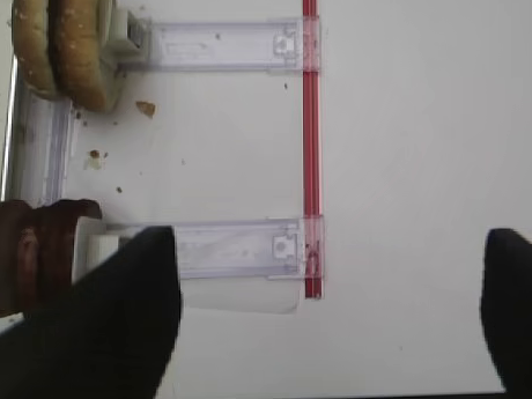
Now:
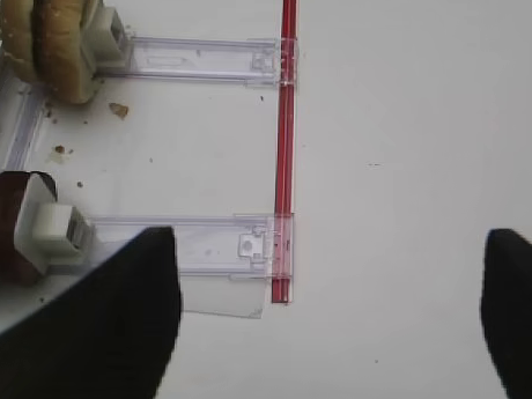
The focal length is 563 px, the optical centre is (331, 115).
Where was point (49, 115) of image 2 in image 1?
[78, 116]
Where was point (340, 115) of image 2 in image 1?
[366, 103]
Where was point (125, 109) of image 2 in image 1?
[152, 107]
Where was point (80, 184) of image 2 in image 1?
[119, 189]
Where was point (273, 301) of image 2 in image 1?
[307, 297]
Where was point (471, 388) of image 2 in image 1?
[484, 369]
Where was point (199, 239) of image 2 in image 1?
[235, 242]
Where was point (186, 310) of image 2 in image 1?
[230, 308]
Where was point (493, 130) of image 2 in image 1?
[520, 114]
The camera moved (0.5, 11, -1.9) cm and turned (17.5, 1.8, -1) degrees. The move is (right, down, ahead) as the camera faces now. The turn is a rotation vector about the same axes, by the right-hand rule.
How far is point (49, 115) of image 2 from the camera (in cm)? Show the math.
In image 1: (78, 116)
Lens distortion: small
Corrected for the turn = (78, 116) rotated by (-17.5, -1.8, 1) degrees = (42, 290)
Disparity in y = 290 - 115 = 175 px
Pixels from centre = 290 - 115 = 175 px
Depth = (focal length * move down - pixels from centre * move ahead) / disparity = (563 * 11 - 175 * (-1.9)) / 175 = (6193 - (-332.5)) / 175 = 6525.5 / 175 = 37.3 cm
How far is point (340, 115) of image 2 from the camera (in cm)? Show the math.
In image 1: (366, 103)
Lens distortion: small
Corrected for the turn = (366, 103) rotated by (-17.5, -1.8, 1) degrees = (348, 280)
Disparity in y = 280 - 115 = 165 px
Pixels from centre = 280 - 115 = 165 px
Depth = (focal length * move down - pixels from centre * move ahead) / disparity = (563 * 11 - 165 * (-1.9)) / 165 = (6193 - (-313.5)) / 165 = 6506.5 / 165 = 39.4 cm
